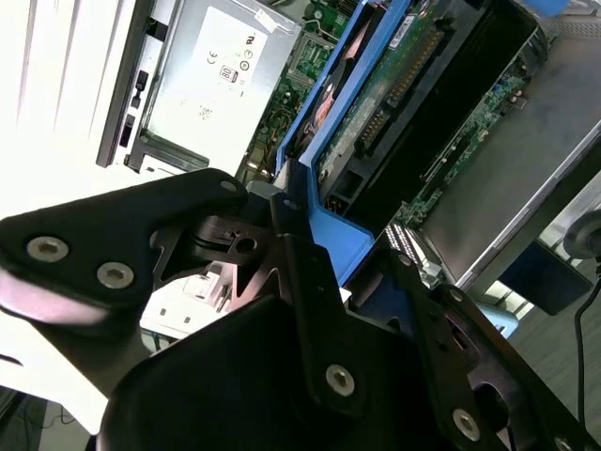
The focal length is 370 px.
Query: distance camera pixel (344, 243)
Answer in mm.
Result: Along the camera's viewing axis, pixel (344, 243) is 131 mm out.
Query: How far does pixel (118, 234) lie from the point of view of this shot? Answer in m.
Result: Pixel (118, 234) appears at a camera distance of 0.076 m.
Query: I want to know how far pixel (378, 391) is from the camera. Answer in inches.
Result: The z-distance from the camera to pixel (378, 391) is 2.9 in.
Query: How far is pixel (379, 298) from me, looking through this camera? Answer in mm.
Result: The camera is separated from pixel (379, 298) by 116 mm.
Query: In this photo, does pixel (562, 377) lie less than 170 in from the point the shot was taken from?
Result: Yes
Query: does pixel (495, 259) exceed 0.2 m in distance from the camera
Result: Yes
